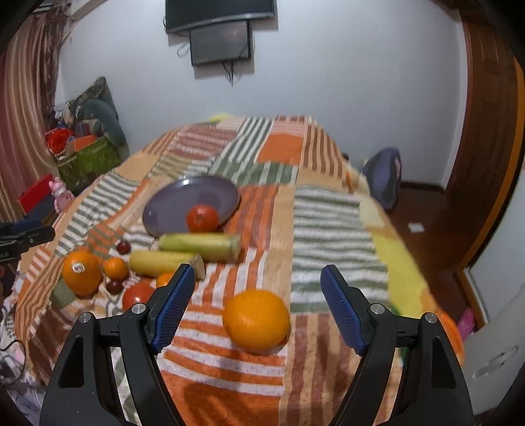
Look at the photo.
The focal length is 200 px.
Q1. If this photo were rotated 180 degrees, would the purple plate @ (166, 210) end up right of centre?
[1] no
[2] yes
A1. [2]

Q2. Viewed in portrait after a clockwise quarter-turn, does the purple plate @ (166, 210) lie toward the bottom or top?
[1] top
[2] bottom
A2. [1]

